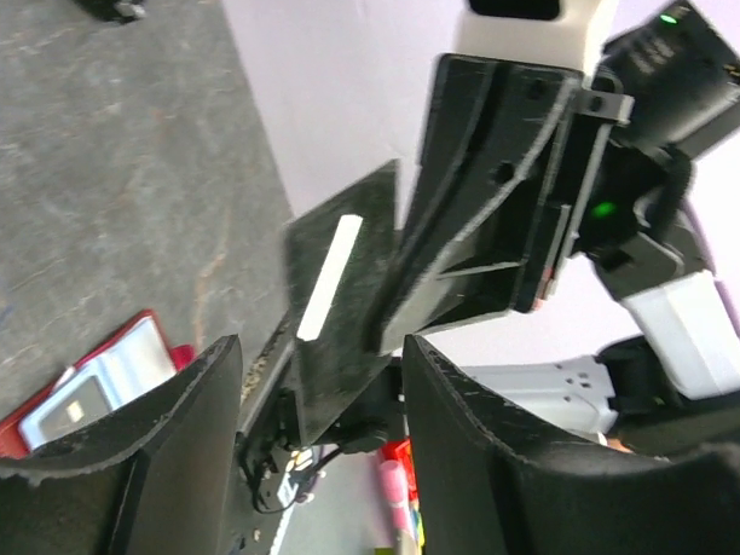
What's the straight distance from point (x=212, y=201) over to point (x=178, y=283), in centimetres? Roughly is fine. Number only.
12
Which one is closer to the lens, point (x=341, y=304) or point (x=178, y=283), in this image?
point (x=341, y=304)
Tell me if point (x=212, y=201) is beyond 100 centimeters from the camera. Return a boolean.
False
